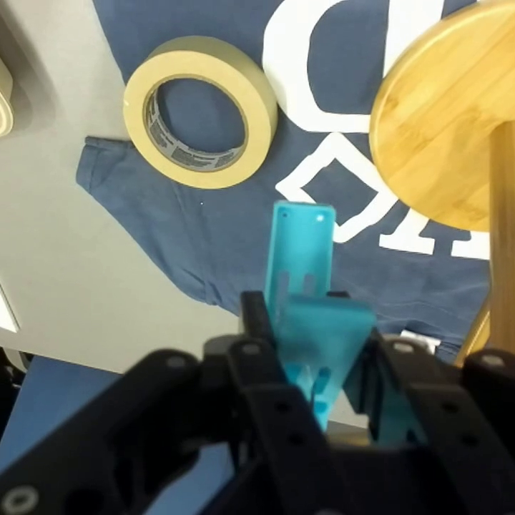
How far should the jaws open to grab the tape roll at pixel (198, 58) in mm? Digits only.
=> 110
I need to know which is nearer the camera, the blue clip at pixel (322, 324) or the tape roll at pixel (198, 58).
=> blue clip
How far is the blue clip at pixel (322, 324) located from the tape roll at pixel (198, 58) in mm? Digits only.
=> 256
